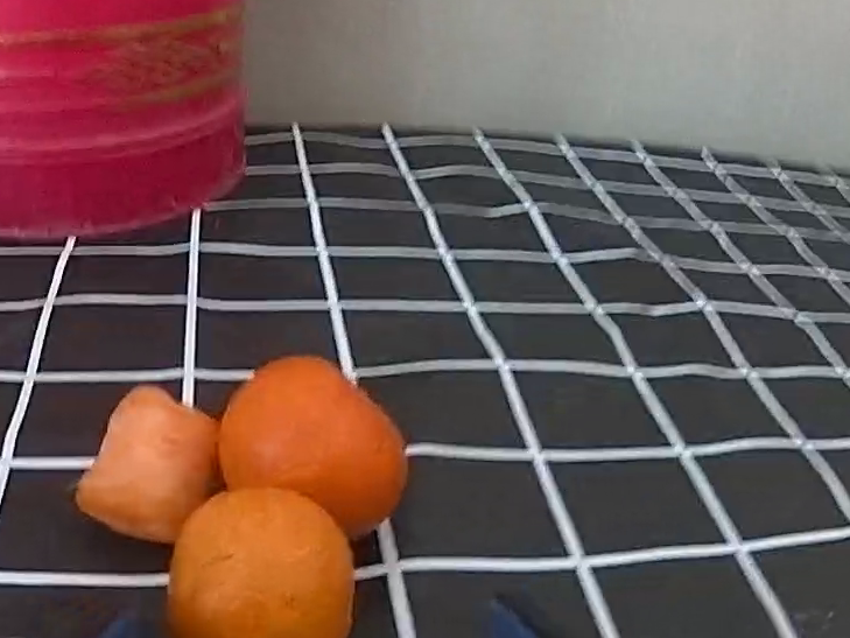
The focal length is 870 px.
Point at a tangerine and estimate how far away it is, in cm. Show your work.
Pixel: (260, 582)
Opposite edges: (168, 593), (352, 593)
Size in pixels = 352 - 168 = 184 px
Actual size: about 3.2 cm
Depth = focal length * actual size / size in pixels = 870 * 3.2 / 184 = 15.1 cm
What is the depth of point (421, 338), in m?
0.26
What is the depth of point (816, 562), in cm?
19.4
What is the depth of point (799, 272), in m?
0.33
